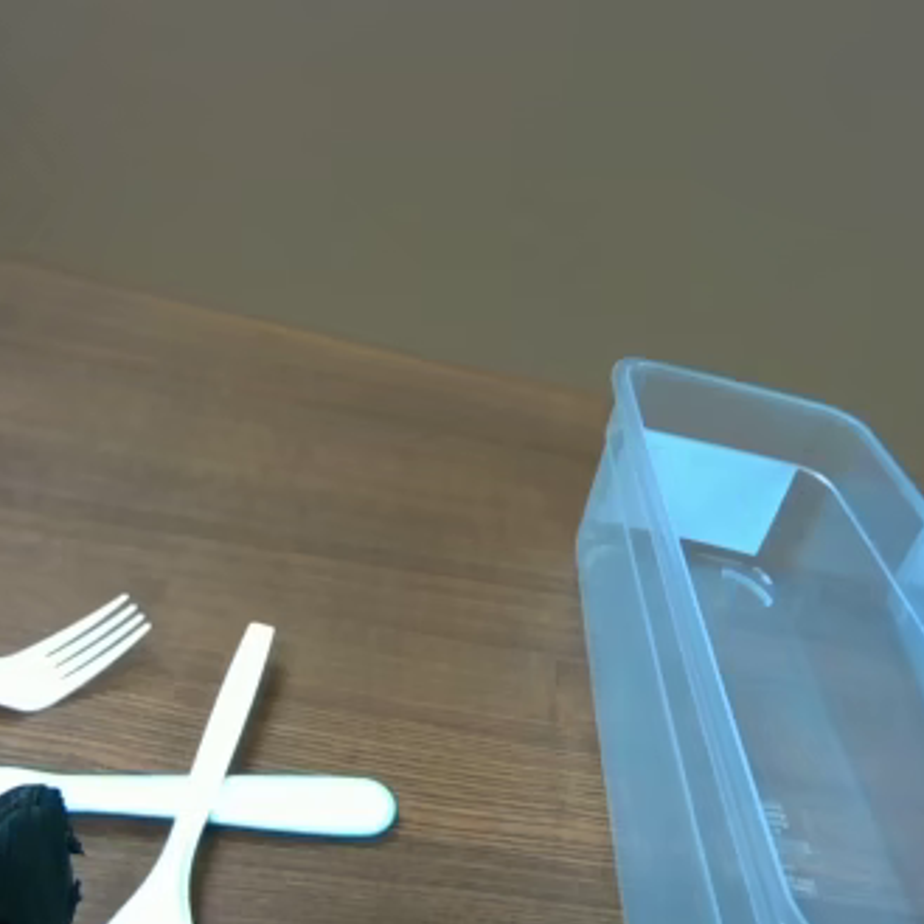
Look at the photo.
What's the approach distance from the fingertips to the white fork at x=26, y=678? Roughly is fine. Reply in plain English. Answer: The along-axis distance from the fingertips to the white fork at x=26, y=678 works out to 7 inches.
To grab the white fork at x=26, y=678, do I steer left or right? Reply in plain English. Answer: The white fork at x=26, y=678 is positioned to the gripper's left.
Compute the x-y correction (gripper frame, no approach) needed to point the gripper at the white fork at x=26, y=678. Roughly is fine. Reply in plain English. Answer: The in-plane displacement from the gripper axis to the white fork at x=26, y=678 amounts to 6 inches left and 4 inches down.
